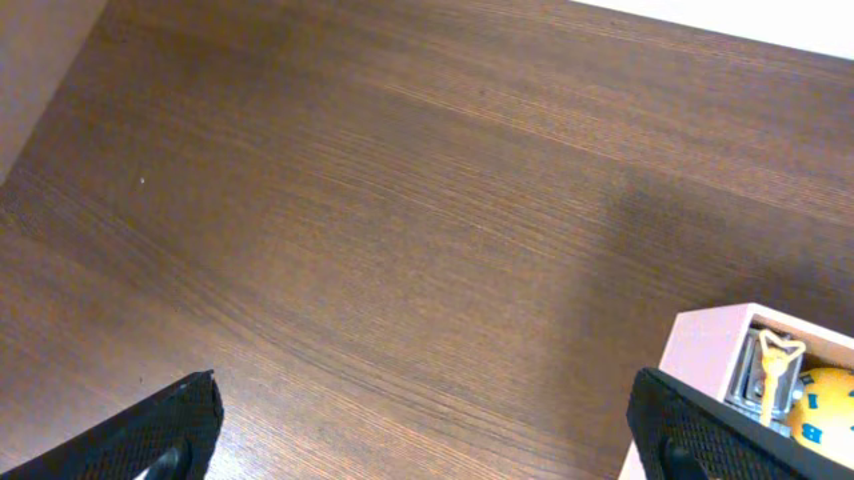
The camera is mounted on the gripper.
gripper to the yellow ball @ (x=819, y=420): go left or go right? Right, no doubt.
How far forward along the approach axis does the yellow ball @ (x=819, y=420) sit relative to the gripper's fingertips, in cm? Roughly 12.1 cm ahead of the tips.
